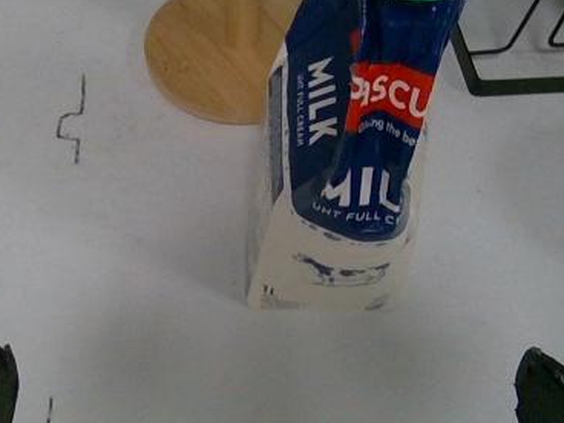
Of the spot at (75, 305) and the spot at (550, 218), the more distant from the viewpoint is the spot at (550, 218).
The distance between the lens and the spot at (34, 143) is 36 cm.
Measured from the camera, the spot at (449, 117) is 39 cm away.
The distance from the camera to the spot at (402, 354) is 30 cm.
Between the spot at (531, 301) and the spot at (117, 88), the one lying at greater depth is the spot at (117, 88).
